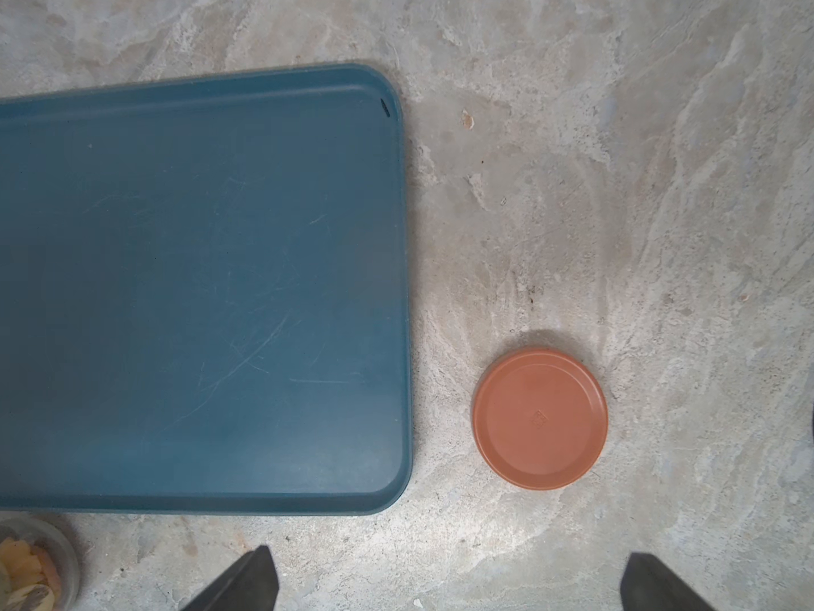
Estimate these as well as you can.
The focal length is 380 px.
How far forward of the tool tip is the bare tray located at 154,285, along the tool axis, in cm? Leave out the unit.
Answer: 19.5
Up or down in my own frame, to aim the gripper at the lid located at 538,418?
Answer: down
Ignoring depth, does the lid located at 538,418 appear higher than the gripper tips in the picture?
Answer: yes
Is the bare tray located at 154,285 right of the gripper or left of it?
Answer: left
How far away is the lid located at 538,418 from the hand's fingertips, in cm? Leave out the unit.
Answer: 15.0
